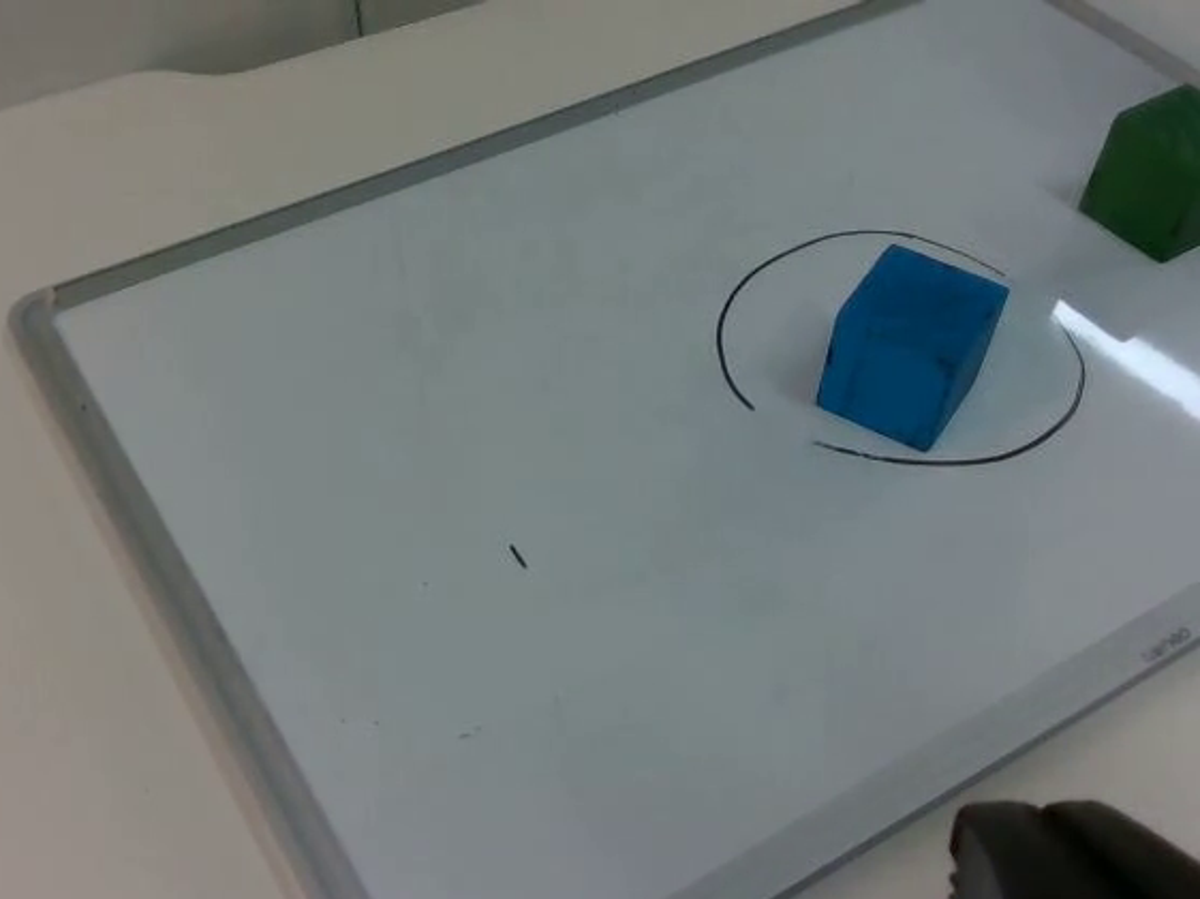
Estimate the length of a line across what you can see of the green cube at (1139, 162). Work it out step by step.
True size ≈ 6.2 cm
Edges: (1139, 103), (1139, 249)
Apparent size = 249 - 103 = 146 px
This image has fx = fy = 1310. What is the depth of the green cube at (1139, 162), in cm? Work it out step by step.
Depth = focal length · true size / apparent size = 1310 · 6.2 / 146 = 55.6 cm
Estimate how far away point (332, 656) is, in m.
0.459
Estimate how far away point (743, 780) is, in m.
0.425
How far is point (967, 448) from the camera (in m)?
0.517
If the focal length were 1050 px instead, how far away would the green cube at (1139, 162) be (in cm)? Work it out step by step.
Depth = focal length · true size / apparent size = 1050 · 6.2 / 146 = 44.6 cm
